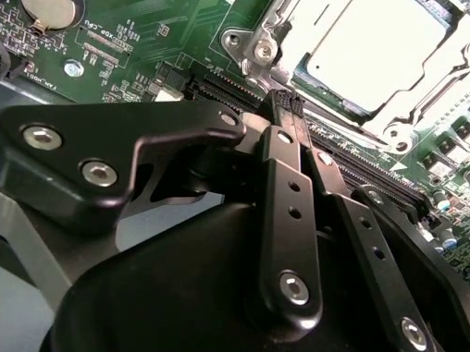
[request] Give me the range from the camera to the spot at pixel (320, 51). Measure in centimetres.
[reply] I'd say 14.1 cm.
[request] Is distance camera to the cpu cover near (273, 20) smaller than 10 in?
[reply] yes
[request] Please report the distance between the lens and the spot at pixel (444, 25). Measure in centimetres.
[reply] It's 13.4 cm away.
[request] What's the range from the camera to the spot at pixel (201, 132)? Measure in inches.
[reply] Around 4.2 in.
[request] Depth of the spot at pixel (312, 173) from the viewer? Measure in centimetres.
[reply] Close to 12.4 cm.
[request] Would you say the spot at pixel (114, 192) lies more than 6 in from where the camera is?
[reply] no
